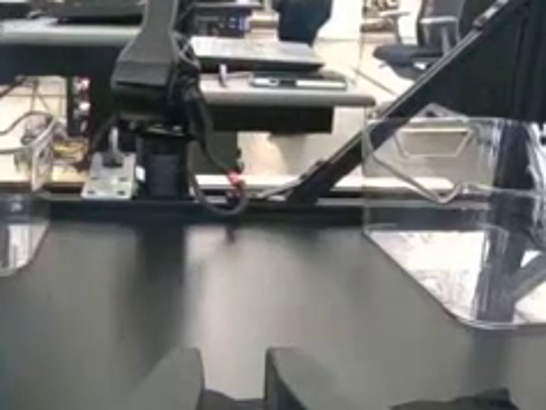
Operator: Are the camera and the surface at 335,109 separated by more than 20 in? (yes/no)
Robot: yes
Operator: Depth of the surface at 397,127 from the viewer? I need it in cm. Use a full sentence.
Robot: From the lens, the surface at 397,127 is about 74.1 cm away.
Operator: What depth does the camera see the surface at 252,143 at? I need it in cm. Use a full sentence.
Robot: The distance from the camera to the surface at 252,143 is 89.9 cm.
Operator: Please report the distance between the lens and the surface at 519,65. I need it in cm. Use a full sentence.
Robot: The distance from the camera to the surface at 519,65 is 79.5 cm.
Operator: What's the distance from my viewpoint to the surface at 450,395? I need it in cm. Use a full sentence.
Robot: The surface at 450,395 sits 48.7 cm from the camera.
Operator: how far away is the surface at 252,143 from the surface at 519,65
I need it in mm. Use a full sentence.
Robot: From the surface at 519,65 to the surface at 252,143 it is 296 mm.
